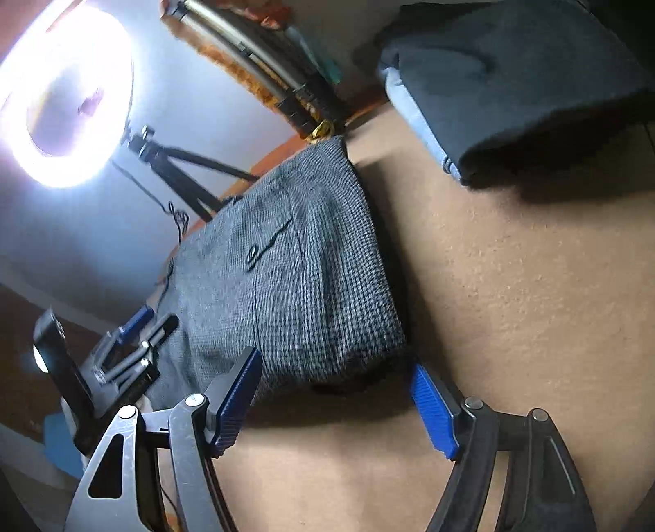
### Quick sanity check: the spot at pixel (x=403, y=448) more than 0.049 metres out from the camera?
Yes.

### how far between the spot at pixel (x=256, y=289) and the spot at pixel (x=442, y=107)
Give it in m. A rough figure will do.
Roughly 0.16 metres in a straight line.

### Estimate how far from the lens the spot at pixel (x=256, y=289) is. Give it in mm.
Approximately 169 millimetres.

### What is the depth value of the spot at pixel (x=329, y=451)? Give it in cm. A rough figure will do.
The depth is 12 centimetres.

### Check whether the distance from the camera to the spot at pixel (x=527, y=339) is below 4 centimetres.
No.

